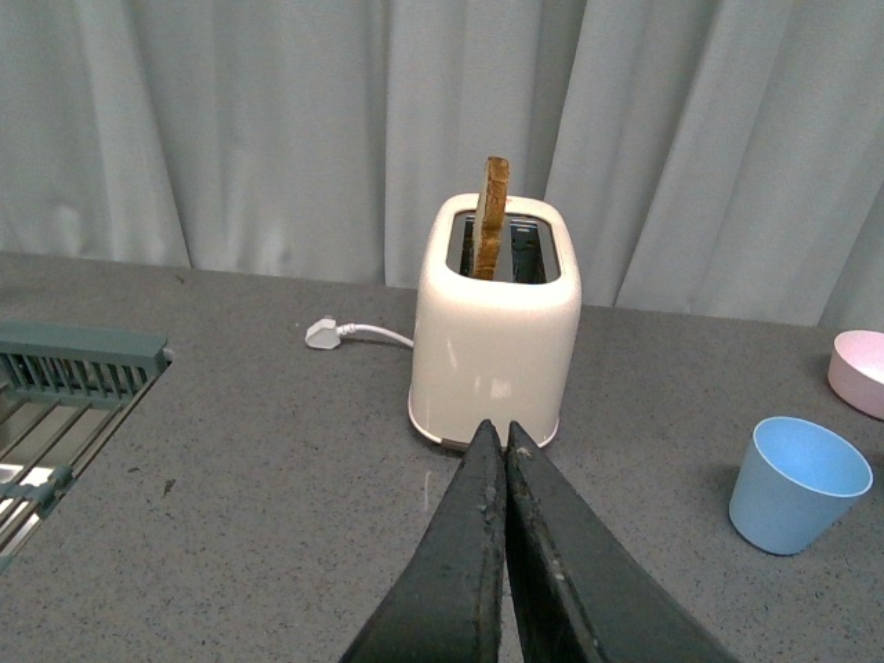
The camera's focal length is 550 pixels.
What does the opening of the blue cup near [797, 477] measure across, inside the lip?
Roughly 7.3 cm.
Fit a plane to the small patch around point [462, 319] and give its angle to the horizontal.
Roughly 83°.
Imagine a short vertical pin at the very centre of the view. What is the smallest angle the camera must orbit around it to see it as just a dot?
Roughly 57°.
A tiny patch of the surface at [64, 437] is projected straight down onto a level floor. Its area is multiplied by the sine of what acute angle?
Roughly 83°.
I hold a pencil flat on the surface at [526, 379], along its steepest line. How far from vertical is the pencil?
Roughly 1°.
